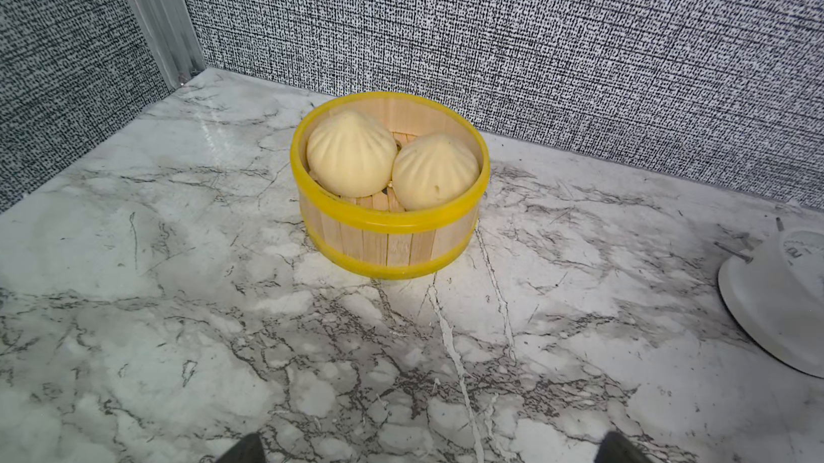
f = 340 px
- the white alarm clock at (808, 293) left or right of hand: right
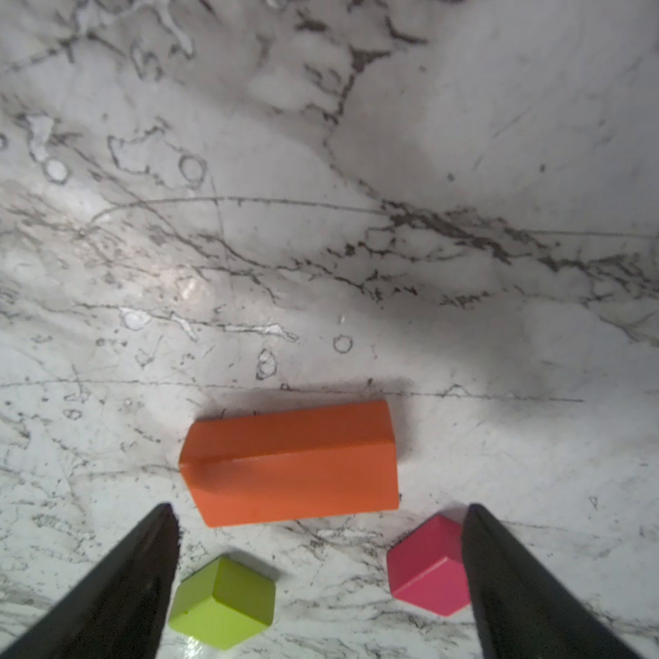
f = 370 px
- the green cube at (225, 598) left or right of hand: left
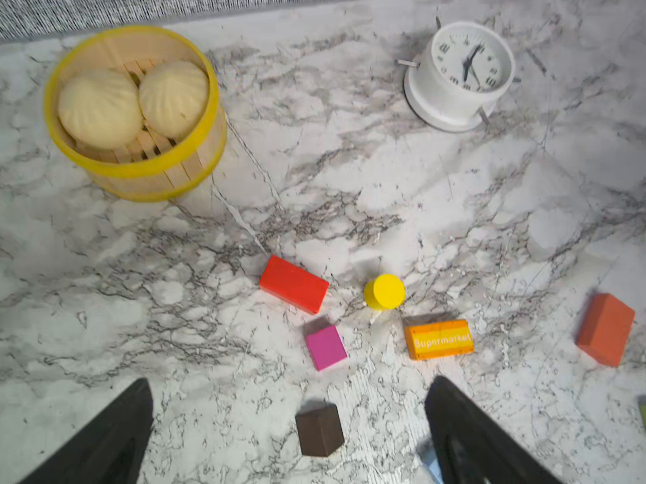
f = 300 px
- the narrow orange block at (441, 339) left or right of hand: right
